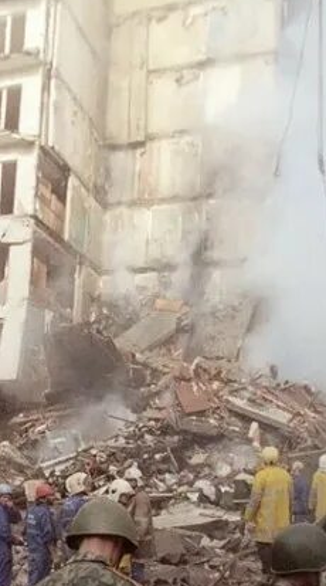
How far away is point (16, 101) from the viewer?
2670cm

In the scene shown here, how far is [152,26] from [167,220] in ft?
28.7

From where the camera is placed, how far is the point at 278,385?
900 inches

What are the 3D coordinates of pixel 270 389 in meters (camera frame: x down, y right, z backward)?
(3.06, 3.35, -22.41)

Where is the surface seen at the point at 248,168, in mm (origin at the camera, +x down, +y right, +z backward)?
(-4964, 3548, -31768)

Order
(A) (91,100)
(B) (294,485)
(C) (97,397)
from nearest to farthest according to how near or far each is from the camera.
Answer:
(B) (294,485)
(C) (97,397)
(A) (91,100)

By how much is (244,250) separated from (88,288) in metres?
6.72

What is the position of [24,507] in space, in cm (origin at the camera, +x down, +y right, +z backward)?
(471, -306, -1513)

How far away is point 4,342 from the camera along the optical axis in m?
23.2

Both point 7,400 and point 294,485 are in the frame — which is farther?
point 7,400

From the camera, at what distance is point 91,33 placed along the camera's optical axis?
31.5 metres

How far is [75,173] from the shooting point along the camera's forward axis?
28.6 metres

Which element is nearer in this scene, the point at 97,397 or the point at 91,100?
the point at 97,397

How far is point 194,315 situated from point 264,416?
31.6ft

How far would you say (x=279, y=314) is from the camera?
1172 inches

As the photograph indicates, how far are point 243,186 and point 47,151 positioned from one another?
9179 millimetres

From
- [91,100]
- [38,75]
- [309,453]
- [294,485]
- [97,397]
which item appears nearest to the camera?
[294,485]

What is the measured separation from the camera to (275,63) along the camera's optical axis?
32292 mm

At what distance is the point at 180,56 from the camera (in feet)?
110

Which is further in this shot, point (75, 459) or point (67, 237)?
point (67, 237)

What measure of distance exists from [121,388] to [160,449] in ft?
16.4

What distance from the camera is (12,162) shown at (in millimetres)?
25613

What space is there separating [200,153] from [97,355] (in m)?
12.6
